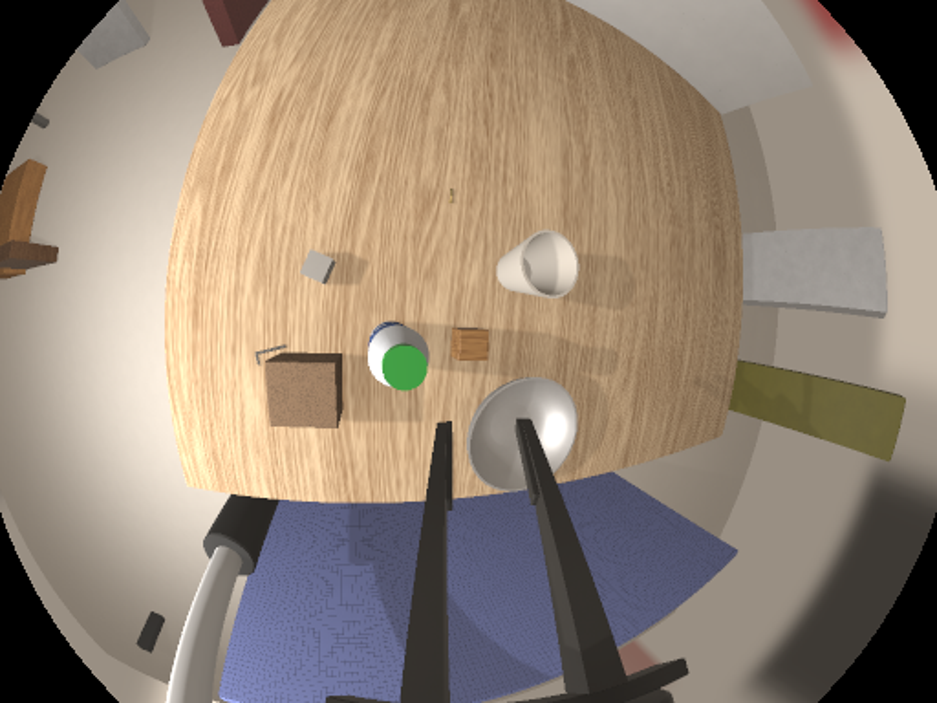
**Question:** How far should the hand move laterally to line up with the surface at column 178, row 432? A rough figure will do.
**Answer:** Left by 383 mm

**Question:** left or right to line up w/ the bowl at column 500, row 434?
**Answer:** Right

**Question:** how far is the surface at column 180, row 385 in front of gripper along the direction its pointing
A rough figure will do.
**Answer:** 120 mm

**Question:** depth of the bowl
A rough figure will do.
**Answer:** 398 mm

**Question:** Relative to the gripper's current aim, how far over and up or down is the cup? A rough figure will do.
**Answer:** Right by 92 mm, up by 5 mm

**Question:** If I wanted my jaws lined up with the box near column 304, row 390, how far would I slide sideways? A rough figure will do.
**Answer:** Left by 157 mm

